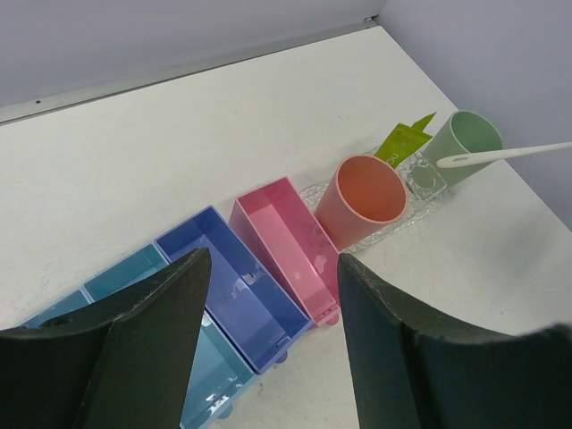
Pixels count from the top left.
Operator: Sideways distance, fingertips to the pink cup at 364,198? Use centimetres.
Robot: Right 10.3 centimetres.
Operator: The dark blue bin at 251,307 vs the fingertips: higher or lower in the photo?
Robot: Lower.
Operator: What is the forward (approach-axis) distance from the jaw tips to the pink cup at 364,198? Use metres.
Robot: 0.222 metres.
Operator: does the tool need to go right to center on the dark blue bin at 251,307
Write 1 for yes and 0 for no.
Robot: 0
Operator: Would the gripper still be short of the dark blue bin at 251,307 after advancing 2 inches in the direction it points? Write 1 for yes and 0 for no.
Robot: 1
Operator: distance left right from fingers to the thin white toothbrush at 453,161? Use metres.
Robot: Right 0.220 metres.
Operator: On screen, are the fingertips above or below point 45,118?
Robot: Below.
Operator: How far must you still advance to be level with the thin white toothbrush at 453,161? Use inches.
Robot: 10.4 inches.
